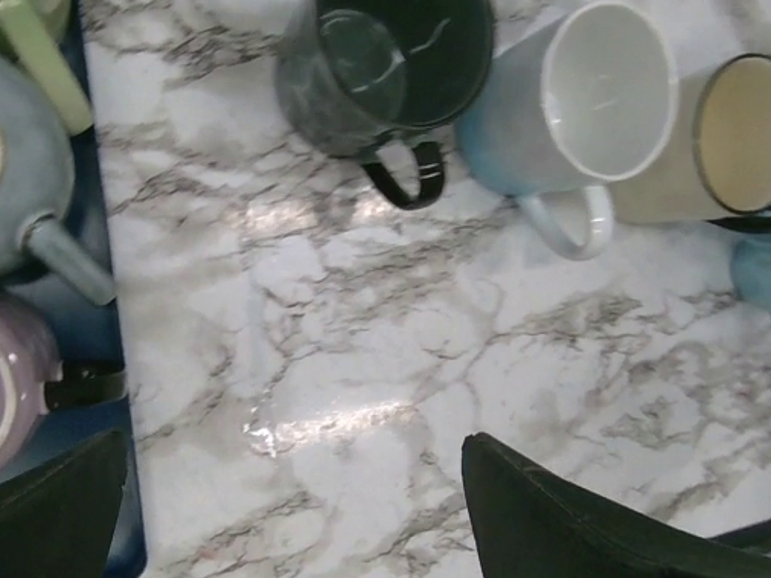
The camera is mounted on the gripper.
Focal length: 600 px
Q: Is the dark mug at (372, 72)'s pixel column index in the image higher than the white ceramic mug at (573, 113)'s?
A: no
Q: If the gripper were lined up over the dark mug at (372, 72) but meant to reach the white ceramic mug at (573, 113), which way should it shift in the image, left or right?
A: right
